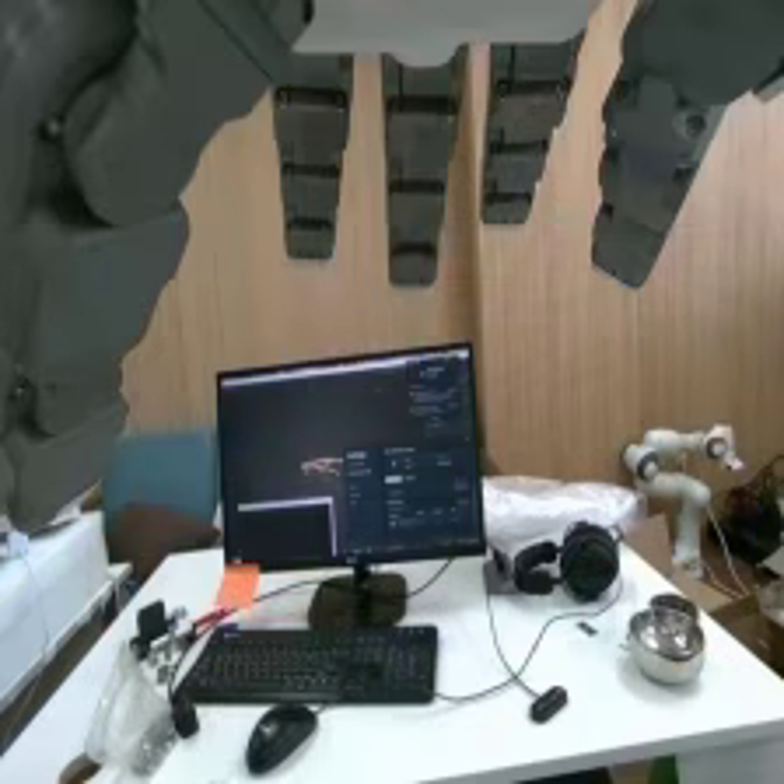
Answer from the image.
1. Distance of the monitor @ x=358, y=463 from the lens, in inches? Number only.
38.9
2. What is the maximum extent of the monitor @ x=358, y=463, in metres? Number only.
0.539
